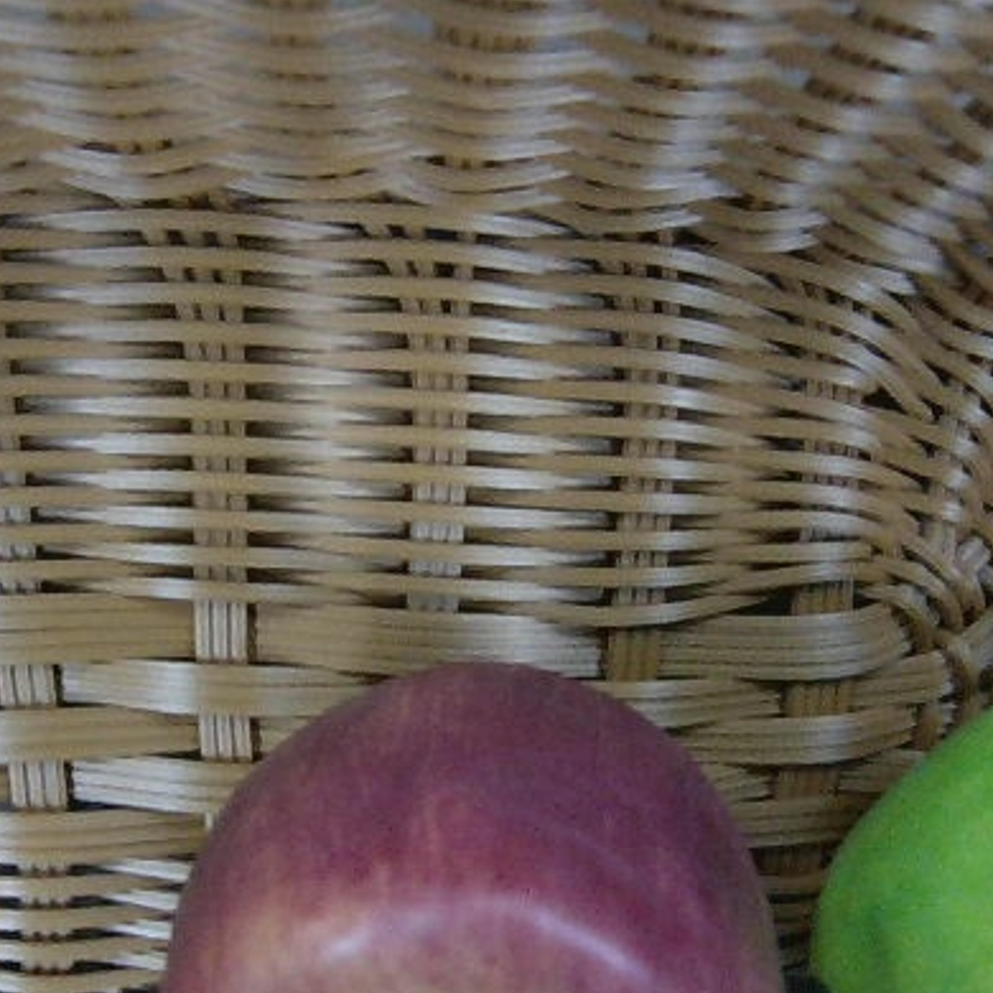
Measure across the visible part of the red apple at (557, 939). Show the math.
Real size: about 6.8 cm
Endpoints: (174, 939), (772, 939)
Apparent size = 772 - 174 = 598 px
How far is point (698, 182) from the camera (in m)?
0.168
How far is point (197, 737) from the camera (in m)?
0.184
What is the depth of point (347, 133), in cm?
16.1
